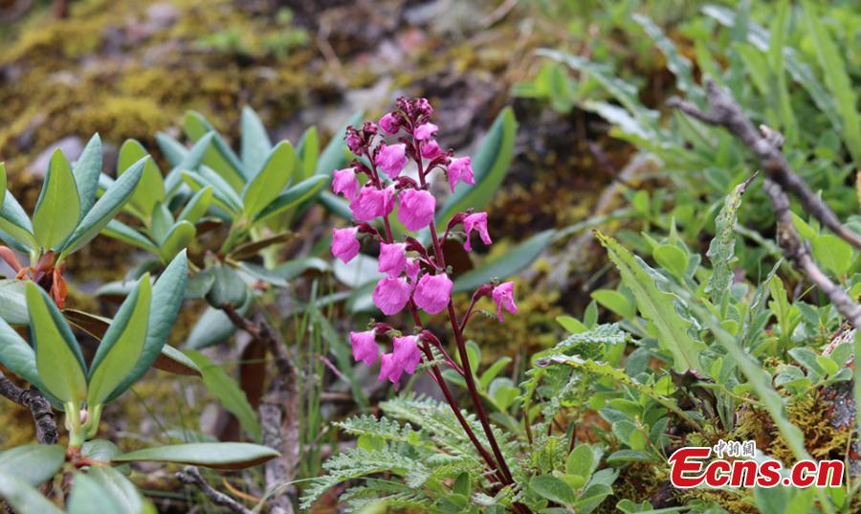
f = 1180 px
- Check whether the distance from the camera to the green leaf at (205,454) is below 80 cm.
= Yes.
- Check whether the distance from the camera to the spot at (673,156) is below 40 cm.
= No.
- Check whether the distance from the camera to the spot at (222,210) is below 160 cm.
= Yes.
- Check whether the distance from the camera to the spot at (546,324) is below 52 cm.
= No.
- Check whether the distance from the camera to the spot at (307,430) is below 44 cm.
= No.
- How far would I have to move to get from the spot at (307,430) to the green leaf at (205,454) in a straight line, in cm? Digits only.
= 15.7
